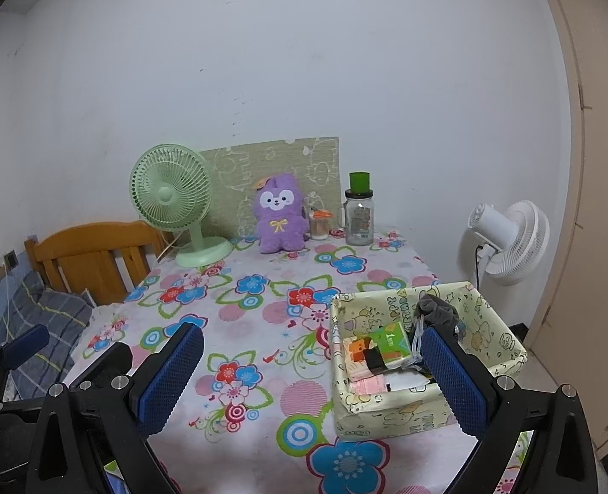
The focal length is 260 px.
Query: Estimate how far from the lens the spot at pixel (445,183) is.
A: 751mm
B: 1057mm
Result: A
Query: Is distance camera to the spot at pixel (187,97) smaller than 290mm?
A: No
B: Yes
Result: A
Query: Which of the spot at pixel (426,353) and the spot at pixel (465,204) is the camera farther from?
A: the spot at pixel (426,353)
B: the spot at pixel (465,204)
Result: B
